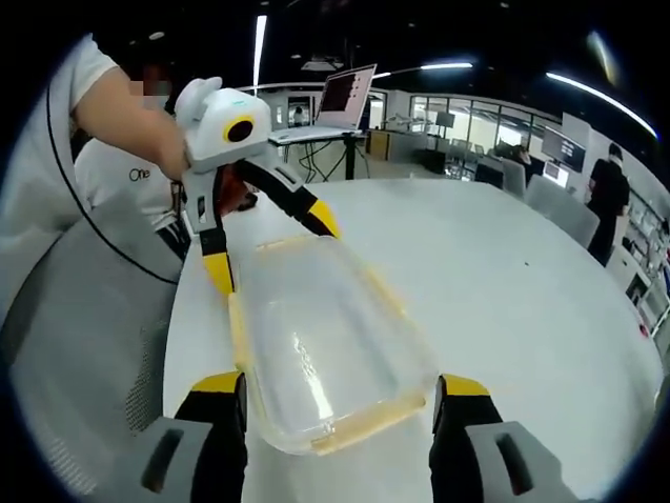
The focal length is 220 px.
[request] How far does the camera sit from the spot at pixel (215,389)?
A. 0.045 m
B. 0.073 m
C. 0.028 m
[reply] B.
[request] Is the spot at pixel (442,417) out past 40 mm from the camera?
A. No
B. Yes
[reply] B.
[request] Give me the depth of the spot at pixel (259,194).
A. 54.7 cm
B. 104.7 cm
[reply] A.
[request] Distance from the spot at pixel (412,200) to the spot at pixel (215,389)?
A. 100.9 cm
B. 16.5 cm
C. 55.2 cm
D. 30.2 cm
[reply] C.
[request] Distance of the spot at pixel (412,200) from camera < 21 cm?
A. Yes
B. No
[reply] B.
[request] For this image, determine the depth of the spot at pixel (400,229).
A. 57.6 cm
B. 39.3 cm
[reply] B.
